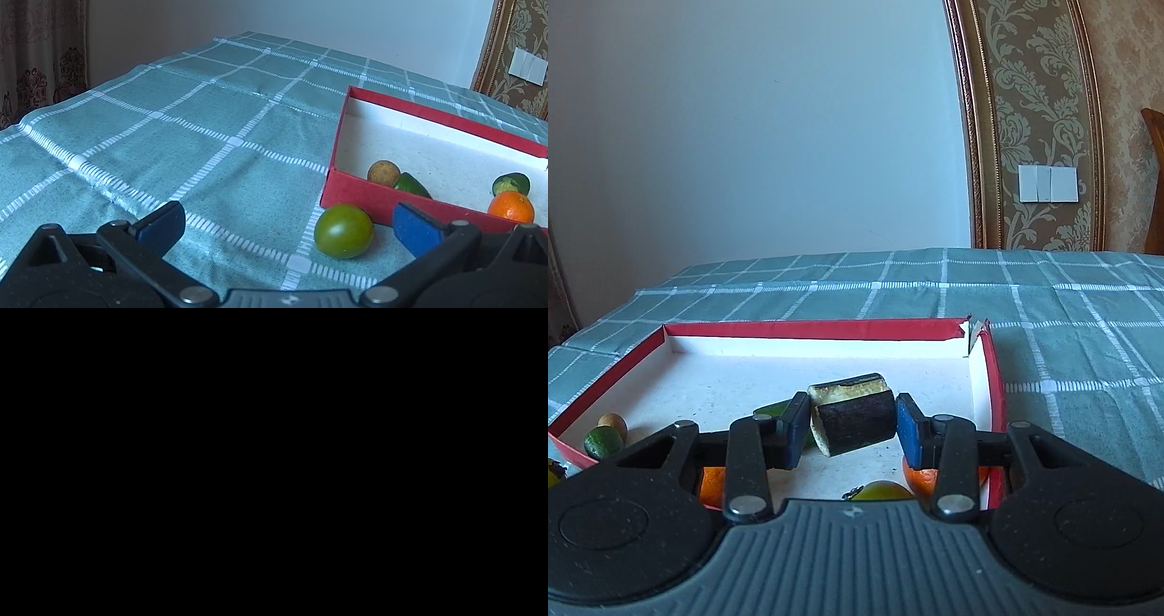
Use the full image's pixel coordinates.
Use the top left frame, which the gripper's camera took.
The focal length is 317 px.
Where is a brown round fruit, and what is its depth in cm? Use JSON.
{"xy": [383, 172], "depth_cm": 23.0}
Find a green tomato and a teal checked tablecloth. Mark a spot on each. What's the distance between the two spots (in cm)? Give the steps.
Green tomato: at (343, 230), depth: about 16.9 cm
Teal checked tablecloth: at (196, 130), depth: about 28.3 cm
Difference in the image plane: about 12.8 cm
Depth difference = 28.3 - 16.9 = 11.4 cm
Distance = sqrt(difference in the image plane^2 + depth difference^2) = sqrt(12.8^2 + 11.4^2) = 17.1 cm
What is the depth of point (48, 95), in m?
0.73
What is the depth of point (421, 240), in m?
0.11
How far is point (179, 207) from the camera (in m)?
0.13
